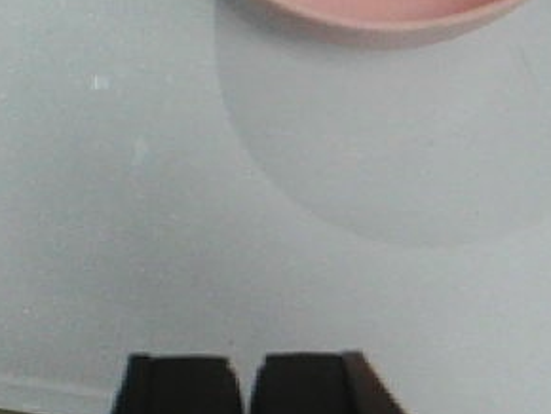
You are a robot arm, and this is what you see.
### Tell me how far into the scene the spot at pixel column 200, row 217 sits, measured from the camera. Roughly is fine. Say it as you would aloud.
Thirty centimetres.

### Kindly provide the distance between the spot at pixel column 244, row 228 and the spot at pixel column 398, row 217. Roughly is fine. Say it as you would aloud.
Five centimetres.

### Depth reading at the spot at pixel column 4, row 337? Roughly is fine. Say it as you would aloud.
Twenty-nine centimetres.

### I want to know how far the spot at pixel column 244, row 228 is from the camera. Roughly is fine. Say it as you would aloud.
Thirty centimetres.

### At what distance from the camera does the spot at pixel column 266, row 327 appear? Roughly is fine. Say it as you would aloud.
Twenty-nine centimetres.

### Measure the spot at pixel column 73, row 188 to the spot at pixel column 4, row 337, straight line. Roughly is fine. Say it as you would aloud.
Five centimetres.

